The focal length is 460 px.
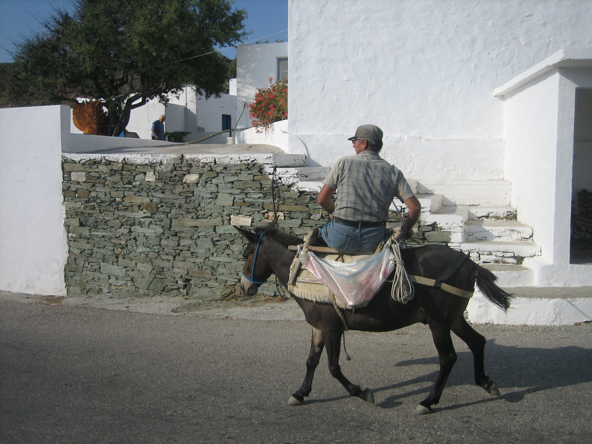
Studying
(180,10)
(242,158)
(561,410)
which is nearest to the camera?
(561,410)

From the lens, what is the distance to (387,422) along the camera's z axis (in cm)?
338

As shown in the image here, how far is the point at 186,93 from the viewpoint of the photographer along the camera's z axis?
70.9 feet

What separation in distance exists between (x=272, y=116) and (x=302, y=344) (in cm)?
607

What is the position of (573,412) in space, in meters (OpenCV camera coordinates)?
(2.07, 1.42, 3.44)

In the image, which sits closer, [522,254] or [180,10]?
[522,254]

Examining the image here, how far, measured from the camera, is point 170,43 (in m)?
13.5

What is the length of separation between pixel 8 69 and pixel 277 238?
15853mm

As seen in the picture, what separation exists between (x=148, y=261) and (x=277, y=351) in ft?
12.6

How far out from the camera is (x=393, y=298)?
3.47 metres

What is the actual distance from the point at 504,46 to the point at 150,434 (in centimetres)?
805

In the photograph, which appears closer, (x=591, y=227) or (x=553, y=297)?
(x=553, y=297)

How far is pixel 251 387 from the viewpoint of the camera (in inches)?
158

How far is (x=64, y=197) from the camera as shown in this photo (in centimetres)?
830

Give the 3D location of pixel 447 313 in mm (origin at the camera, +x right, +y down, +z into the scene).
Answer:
(1170, 708, 3553)

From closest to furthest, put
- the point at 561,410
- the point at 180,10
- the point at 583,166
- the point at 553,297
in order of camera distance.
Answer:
the point at 561,410 < the point at 553,297 < the point at 583,166 < the point at 180,10

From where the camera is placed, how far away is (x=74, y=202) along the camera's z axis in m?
8.25

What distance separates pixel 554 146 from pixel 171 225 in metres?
5.83

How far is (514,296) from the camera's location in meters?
4.63

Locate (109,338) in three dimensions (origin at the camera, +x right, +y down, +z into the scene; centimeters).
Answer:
(-228, 142, 562)

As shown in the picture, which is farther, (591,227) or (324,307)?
(591,227)

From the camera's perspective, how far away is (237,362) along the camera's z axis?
465 centimetres

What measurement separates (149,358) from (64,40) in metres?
13.1
